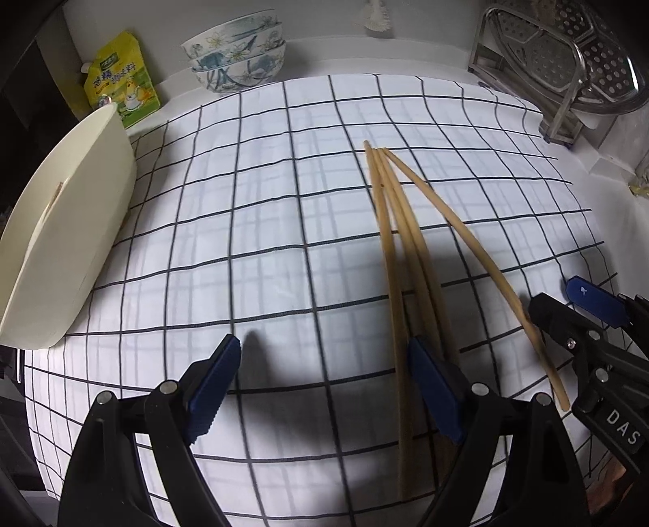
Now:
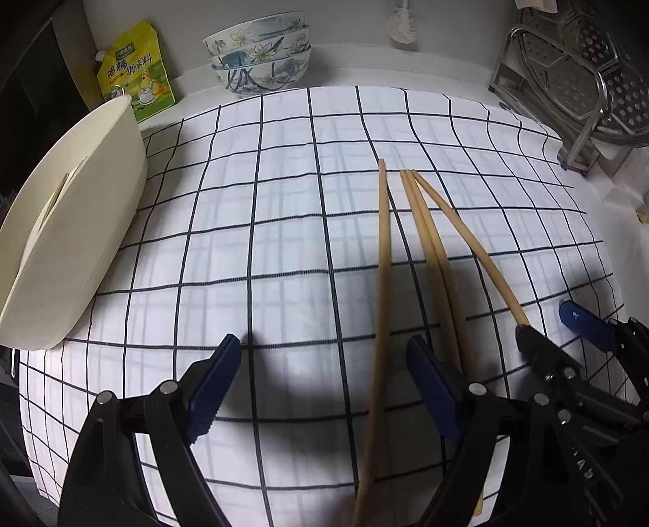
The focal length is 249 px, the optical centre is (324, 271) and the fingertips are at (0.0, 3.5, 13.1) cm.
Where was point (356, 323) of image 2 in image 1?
[330, 293]
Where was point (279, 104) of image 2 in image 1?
[256, 99]
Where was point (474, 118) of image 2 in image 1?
[448, 96]
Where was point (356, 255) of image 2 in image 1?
[328, 230]
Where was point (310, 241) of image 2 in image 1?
[285, 220]
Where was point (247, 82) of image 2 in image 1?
[226, 81]
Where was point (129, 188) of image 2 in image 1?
[118, 190]
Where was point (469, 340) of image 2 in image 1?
[446, 306]
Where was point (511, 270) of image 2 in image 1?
[489, 237]
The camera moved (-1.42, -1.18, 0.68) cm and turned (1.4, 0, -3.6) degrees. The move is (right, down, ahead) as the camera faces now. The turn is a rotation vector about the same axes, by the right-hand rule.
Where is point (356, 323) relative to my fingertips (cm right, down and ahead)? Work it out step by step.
Match in image 1: (330, 293)
Lens distortion: small
Without the rotation = (330, 293) rotated by (-1.4, 0, 3.6) degrees = (328, 299)
Disparity in x = 328 − 356 = -28 px
Pixels from centre = 328 − 324 = 4 px
Depth = (focal length × move right − pixels from centre × move ahead) ÷ disparity = (249 × (-1.42) − 4 × 0.68) ÷ (-28) = (-353.58 − 2.72) ÷ (-28) = -356.3 ÷ (-28) = 12.7 cm
Right of the camera = (x − centre x) × depth ÷ focal length = (356 − 324) × 12.7 ÷ 249 = 1.6 cm
Down from the camera = (y − centre y) × depth ÷ focal length = (323 − 271) × 12.7 ÷ 249 = 2.7 cm
From the fingertips = (right, down, depth) − fingertips = (1.6, 2.7, 12.7) − (0.0, 3.5, 13.1) = (1.6, -0.8, -0.4) cm
Is that point where the fingertips would close? yes
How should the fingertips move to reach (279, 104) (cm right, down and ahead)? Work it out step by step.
Match in image 1: (256, 99)
Lens distortion: too large to triangulate
Estimated depth ≈ 19.9 cm
Right of the camera ≈ -4.3 cm
Down from the camera ≈ -16.2 cm
From the fingertips = (right, down, depth) − fingertips = (-4.3, -16.2, 19.9) − (0.0, 3.5, 13.1) = (-4.3, -19.7, 6.8) cm
Is that point where the fingertips would close? no
